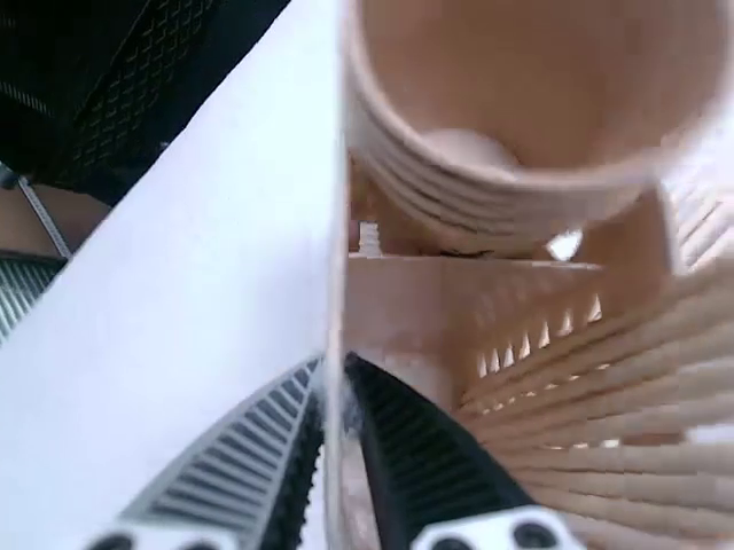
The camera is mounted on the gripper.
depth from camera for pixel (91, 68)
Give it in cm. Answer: Around 54.6 cm
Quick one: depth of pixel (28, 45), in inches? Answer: Around 19.2 in
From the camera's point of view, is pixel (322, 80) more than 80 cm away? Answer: No
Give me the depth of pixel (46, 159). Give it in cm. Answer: Around 60.3 cm
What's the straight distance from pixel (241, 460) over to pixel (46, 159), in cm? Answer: Around 64.1 cm
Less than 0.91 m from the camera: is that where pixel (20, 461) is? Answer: Yes
